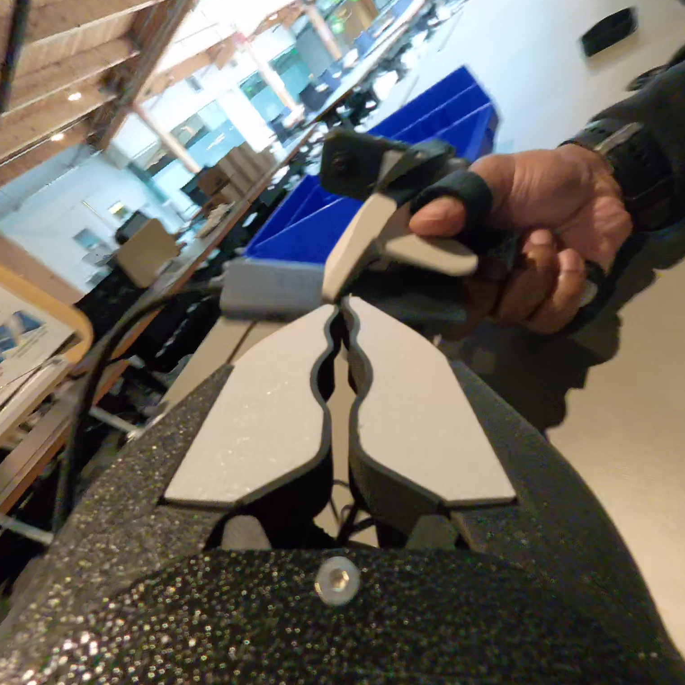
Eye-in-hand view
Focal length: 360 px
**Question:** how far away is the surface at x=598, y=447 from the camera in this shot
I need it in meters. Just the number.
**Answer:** 0.175

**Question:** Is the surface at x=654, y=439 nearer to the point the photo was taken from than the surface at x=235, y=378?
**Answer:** No.

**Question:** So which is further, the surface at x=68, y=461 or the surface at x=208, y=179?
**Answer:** surface at x=208, y=179

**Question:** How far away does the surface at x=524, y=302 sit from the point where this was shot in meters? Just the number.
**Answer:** 0.187

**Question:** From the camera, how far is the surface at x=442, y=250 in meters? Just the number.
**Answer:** 0.164

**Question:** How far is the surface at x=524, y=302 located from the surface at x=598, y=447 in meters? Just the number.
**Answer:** 0.077

